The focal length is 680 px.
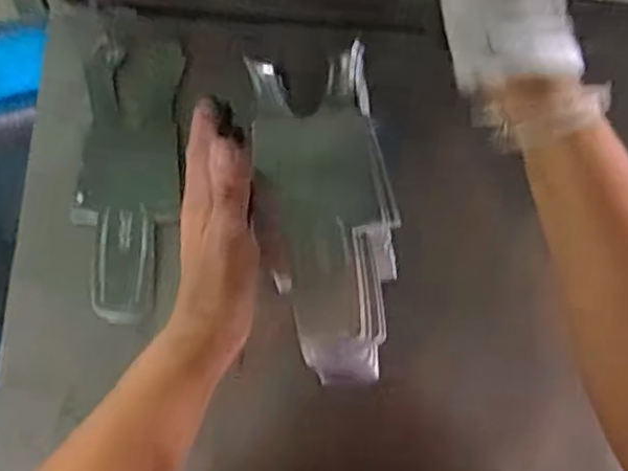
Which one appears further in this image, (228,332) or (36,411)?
(36,411)

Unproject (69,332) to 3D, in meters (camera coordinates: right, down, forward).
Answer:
(-0.167, 0.066, 0.470)

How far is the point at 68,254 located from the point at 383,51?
0.877 ft

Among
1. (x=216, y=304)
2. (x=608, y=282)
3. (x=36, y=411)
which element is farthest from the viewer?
(x=36, y=411)

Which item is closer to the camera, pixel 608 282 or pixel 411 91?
pixel 608 282

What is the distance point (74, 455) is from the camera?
32.5 centimetres

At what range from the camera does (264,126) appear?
39.7cm

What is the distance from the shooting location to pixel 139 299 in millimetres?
471

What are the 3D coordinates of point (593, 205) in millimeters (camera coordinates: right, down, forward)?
(126, -13, 303)

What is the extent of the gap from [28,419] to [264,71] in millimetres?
281

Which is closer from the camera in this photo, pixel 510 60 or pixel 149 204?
pixel 510 60

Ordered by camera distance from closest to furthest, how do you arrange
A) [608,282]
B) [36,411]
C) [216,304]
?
[608,282]
[216,304]
[36,411]

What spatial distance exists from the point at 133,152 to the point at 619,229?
32.5 centimetres

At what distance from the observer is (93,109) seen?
483 mm

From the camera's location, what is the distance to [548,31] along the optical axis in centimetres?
30.5

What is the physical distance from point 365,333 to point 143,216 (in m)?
0.181

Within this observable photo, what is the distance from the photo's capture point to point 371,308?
0.403 metres

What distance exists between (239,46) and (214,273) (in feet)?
0.657

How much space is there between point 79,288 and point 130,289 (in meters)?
0.035

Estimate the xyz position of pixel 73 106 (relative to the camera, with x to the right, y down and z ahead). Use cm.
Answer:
(-16.9, -9.1, 48.2)

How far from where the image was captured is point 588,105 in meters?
0.308

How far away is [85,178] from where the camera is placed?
0.479 m

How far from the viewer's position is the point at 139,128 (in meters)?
0.483
